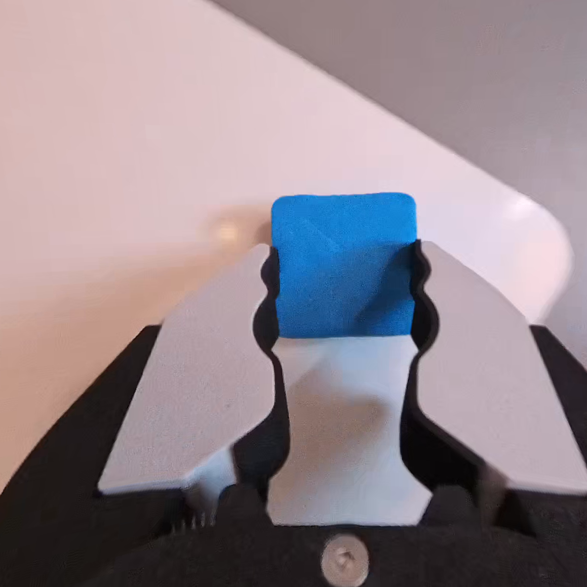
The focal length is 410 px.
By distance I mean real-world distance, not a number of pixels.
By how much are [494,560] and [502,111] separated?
0.520 ft

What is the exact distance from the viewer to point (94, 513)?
64 mm

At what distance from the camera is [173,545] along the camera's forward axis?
5.5cm

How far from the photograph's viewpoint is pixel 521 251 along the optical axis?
148mm

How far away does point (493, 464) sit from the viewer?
0.062 metres

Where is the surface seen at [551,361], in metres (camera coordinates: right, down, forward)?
(0.053, 0.014, 0.077)

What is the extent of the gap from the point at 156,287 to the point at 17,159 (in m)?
0.078

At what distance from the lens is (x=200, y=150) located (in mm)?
169

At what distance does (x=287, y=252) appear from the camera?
137 mm

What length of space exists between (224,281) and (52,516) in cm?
6.0

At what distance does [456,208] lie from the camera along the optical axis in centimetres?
15.3

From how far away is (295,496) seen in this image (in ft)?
0.531

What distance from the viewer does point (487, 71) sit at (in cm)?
15.1

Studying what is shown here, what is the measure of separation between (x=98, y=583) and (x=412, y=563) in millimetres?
37

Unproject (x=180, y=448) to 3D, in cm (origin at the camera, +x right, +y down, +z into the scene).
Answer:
(-1.7, 2.5, 7.1)

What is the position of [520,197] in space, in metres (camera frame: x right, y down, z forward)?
(0.091, -0.038, 0.149)
